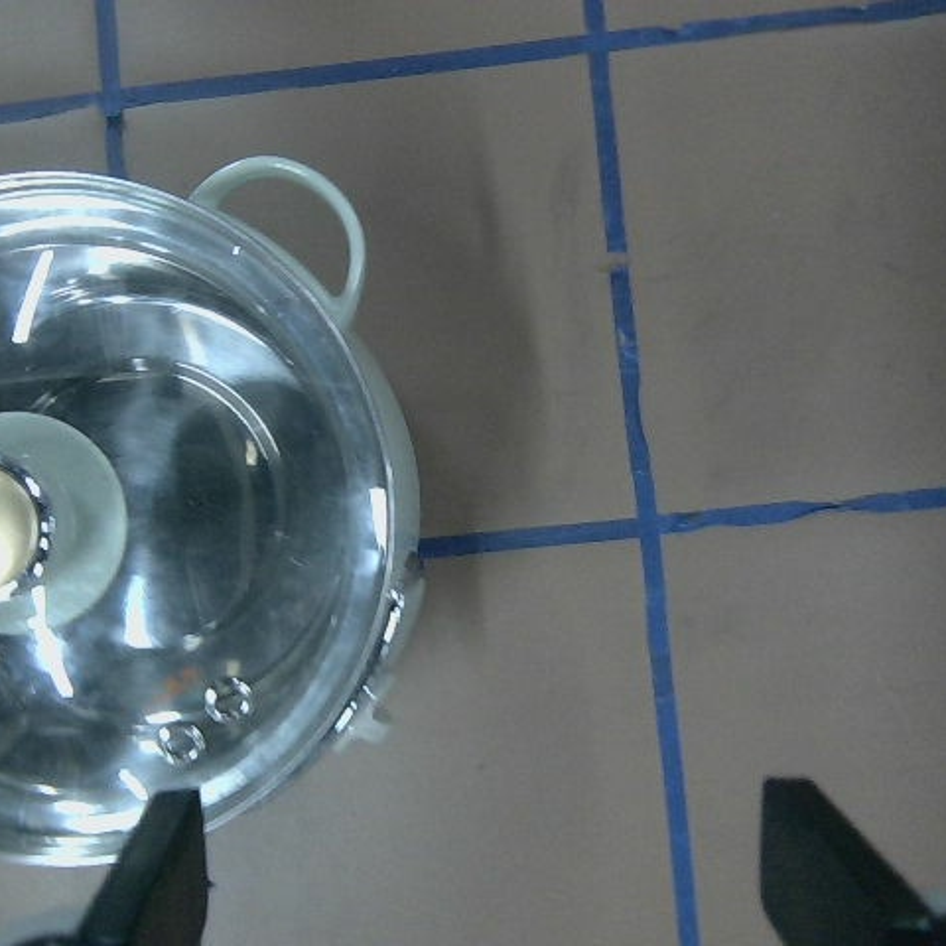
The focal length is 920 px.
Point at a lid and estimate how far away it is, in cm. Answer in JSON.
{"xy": [81, 550], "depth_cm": 28.2}
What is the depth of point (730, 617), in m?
0.446
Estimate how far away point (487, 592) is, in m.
0.451
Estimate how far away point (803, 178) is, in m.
0.443
